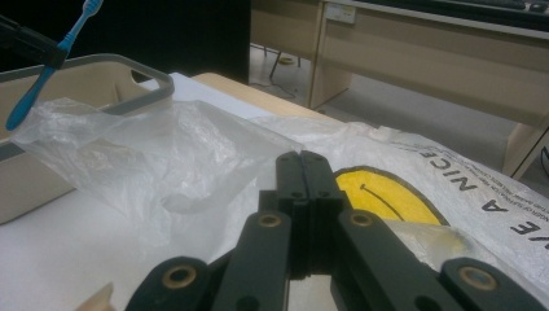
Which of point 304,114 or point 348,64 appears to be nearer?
point 304,114

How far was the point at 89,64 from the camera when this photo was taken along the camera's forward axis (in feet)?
1.497

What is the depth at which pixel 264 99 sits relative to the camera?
617 mm

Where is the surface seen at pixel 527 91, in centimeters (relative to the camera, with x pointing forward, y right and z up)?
(126.9, 115.0, 29.2)

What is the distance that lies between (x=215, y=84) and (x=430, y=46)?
1.240m

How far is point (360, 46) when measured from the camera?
5.246 ft

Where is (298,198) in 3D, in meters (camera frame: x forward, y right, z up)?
(0.082, 0.007, -0.013)

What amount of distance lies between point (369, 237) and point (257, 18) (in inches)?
82.09

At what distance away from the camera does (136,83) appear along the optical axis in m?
0.466

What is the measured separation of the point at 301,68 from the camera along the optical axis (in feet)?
8.551

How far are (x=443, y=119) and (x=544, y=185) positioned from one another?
0.724m

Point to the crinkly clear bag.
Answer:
[162,162]

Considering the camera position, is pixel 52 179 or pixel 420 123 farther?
pixel 420 123

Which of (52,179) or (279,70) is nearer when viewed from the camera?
(52,179)

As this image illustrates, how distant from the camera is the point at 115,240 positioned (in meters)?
0.287

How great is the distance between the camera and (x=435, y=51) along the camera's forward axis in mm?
1402

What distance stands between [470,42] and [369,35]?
1.563 ft

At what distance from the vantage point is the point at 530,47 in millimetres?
1186
